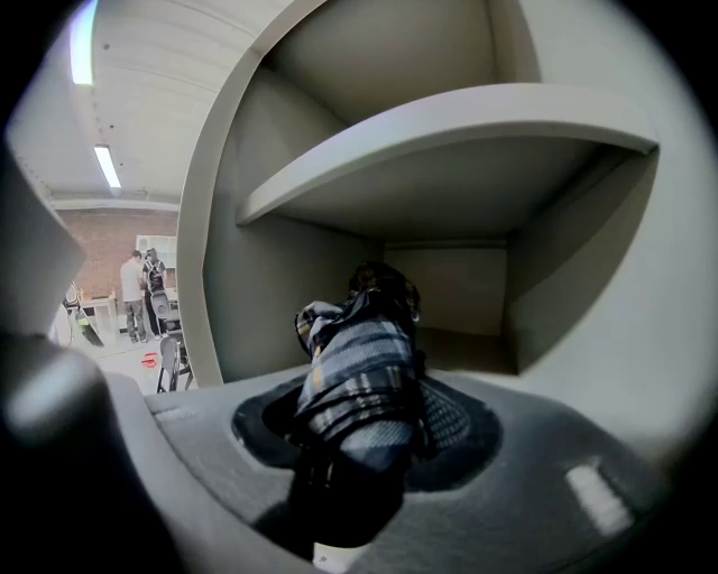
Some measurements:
<question>Along the viewing direction, how far away is the point at (x=441, y=256), in inches? Round it.</question>
<answer>15</answer>
<question>camera to the point at (x=228, y=179) distance pls
(Unit: inches) Round it.</question>
<answer>5</answer>
<question>Estimate depth: the point at (x=278, y=186). (Unit: inches) Round it.</question>
<answer>4</answer>
<question>At what distance from the camera does the point at (x=513, y=232) appear, in inches? Round it.</question>
<answer>9</answer>
<question>which one closer to camera, the point at (x=517, y=314) or the point at (x=269, y=193)?</question>
<answer>point at (x=269, y=193)</answer>
